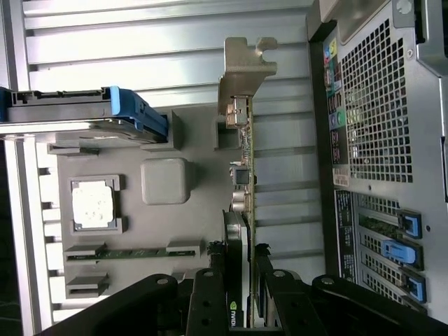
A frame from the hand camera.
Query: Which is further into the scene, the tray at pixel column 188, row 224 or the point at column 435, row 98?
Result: The tray at pixel column 188, row 224.
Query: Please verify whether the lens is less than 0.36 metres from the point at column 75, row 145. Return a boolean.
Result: True
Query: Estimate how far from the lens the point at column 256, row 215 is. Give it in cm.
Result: 31.8 centimetres.
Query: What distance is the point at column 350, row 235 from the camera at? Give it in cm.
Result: 29.8 centimetres.
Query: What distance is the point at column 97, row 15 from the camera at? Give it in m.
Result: 0.314 metres.
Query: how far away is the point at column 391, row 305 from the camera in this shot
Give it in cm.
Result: 8.6 centimetres.
